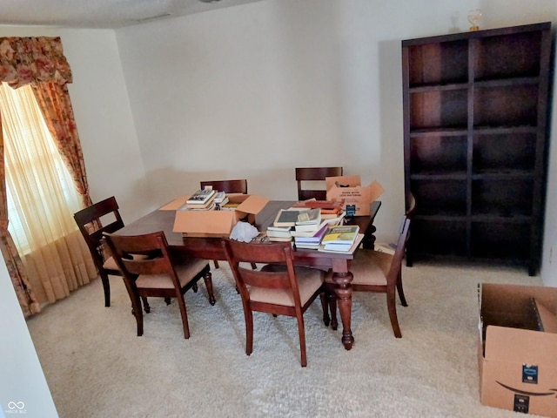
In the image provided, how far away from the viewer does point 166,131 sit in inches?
169

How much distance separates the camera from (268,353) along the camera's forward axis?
246 cm

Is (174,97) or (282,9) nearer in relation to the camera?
(282,9)

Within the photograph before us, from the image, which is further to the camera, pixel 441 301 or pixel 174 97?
pixel 174 97

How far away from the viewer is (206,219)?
2.56 m

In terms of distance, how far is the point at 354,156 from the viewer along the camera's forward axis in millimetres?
3607

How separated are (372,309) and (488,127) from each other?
4.82 ft

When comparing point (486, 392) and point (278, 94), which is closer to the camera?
point (486, 392)

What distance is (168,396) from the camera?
7.27 feet

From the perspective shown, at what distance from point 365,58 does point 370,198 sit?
132 cm

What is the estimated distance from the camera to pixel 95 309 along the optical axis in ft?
10.5

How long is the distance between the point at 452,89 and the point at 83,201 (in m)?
3.00

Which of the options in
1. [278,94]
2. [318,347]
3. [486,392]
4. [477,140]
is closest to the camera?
[486,392]

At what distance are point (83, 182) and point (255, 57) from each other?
5.90 feet

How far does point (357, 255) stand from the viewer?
8.64ft

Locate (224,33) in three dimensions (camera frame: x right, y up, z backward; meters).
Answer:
(-0.47, 1.53, -3.73)

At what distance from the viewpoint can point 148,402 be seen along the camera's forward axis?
220cm

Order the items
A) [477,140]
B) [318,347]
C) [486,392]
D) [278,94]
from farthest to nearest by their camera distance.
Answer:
[278,94]
[477,140]
[318,347]
[486,392]

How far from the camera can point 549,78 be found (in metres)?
2.71

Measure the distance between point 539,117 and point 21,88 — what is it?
3569 mm

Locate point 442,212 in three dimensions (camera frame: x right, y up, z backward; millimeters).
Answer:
(1229, -23, -3207)

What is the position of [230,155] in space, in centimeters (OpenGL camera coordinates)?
(-46, 51, -409)

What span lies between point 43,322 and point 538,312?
316 cm
